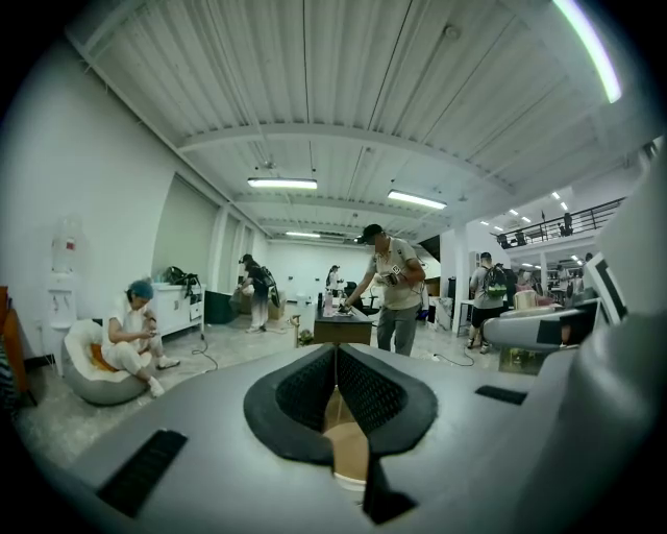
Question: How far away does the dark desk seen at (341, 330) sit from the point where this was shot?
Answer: 46.5 inches

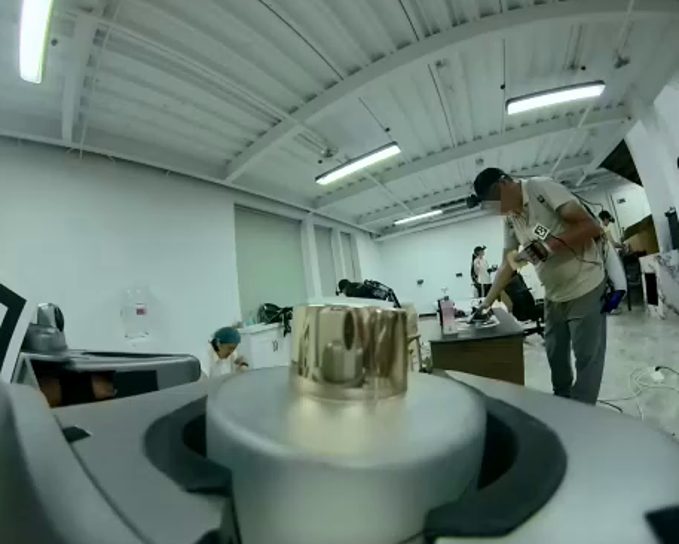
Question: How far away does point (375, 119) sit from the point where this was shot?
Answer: 84.7 inches

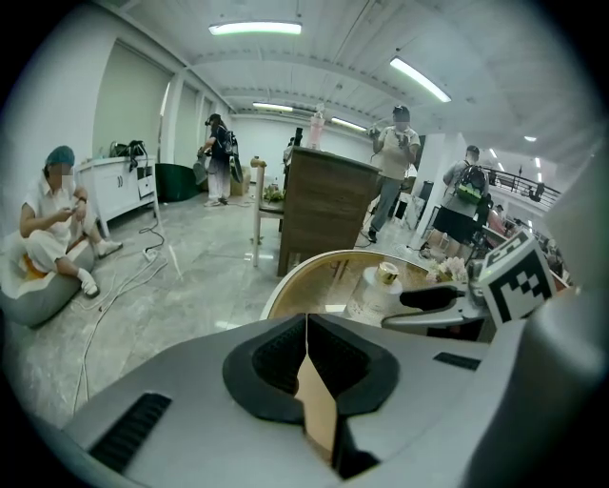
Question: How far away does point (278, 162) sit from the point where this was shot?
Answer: 173.3 inches

